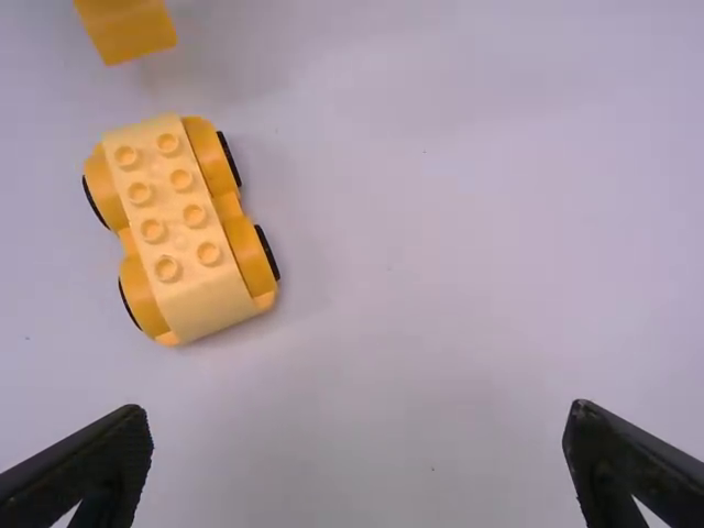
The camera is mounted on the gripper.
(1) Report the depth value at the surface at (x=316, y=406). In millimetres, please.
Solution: I'd say 193 millimetres.
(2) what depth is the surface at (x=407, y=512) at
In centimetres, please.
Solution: Roughly 18.8 centimetres from the viewpoint.
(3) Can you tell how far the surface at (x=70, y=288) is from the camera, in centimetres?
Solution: Around 19.1 centimetres.
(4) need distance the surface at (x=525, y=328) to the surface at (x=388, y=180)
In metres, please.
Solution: It's about 0.101 metres.
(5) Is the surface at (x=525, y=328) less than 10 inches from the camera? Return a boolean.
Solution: true
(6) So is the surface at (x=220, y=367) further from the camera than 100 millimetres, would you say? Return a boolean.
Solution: true
